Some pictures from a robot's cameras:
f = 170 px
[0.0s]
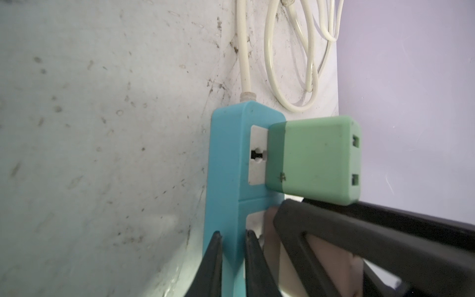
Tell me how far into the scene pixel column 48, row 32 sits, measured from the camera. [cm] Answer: Approximately 6.2 centimetres
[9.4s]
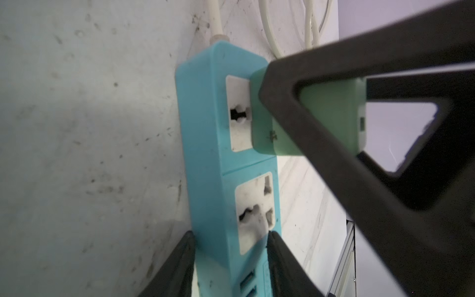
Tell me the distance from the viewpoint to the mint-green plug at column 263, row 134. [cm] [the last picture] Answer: Approximately 8.4 centimetres
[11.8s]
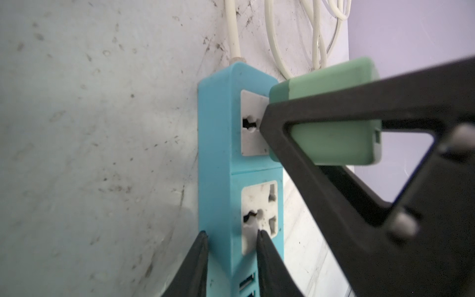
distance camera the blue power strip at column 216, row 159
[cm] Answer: Approximately 9.3 centimetres
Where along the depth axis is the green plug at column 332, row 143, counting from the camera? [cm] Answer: Approximately 6.6 centimetres
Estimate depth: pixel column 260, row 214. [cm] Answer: Approximately 9.9 centimetres
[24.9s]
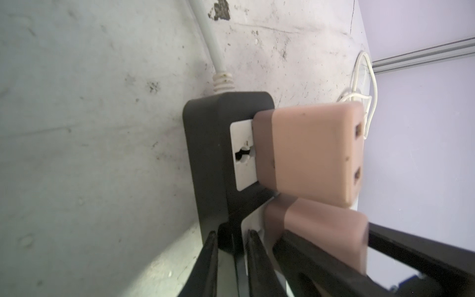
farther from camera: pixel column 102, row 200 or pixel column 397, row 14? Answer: Pixel column 397, row 14
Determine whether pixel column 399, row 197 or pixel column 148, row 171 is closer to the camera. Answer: Pixel column 148, row 171
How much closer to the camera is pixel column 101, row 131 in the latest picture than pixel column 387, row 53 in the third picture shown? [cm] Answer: 28.4 centimetres
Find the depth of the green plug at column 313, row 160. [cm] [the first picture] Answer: Approximately 8.8 centimetres
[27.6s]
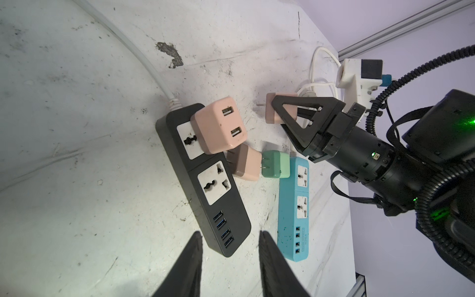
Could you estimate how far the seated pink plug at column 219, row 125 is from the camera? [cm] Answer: Approximately 14.2 centimetres
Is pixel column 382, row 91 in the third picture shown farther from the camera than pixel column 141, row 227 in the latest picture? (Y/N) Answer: N
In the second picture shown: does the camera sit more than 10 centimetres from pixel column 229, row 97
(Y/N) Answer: N
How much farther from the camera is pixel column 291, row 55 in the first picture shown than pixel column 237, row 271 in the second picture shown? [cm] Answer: 12.1 centimetres
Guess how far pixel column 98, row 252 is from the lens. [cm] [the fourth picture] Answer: Approximately 7.3 centimetres
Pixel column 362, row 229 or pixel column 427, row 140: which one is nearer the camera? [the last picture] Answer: Pixel column 427, row 140
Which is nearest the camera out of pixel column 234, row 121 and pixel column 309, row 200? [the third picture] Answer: Pixel column 309, row 200
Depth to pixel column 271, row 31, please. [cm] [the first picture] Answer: Approximately 13.3 centimetres
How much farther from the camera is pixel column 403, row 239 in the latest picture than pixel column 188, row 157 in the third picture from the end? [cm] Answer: 38.8 centimetres
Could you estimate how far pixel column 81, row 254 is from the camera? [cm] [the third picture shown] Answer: Approximately 6.9 centimetres
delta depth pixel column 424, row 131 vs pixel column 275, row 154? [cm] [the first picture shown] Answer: Approximately 23.5 centimetres
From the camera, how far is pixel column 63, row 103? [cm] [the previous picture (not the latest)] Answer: Approximately 6.3 centimetres
